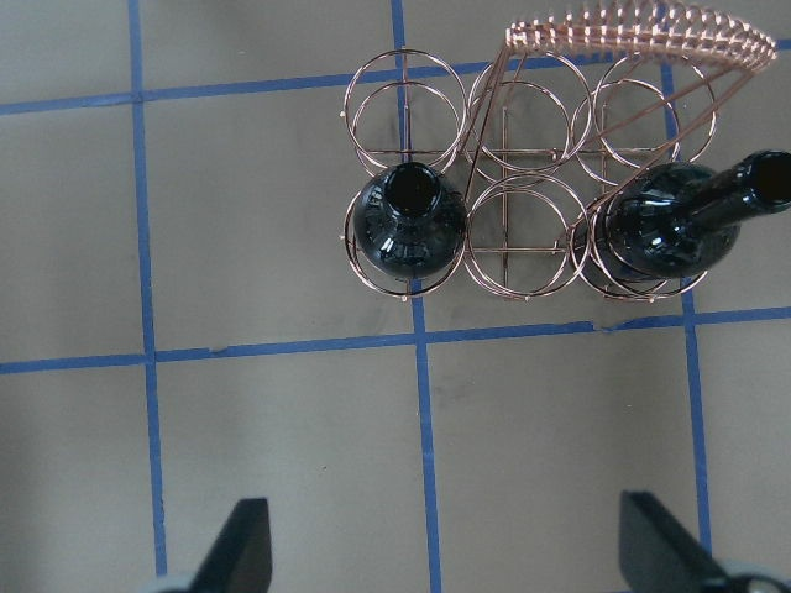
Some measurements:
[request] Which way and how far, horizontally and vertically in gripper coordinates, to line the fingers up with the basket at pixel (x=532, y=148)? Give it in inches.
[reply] right: 4.1 inches, up: 6.1 inches
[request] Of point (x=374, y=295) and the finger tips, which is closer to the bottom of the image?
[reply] the finger tips
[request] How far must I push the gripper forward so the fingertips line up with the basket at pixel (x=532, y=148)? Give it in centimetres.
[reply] 35.9 centimetres
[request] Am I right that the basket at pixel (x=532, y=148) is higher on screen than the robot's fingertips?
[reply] yes
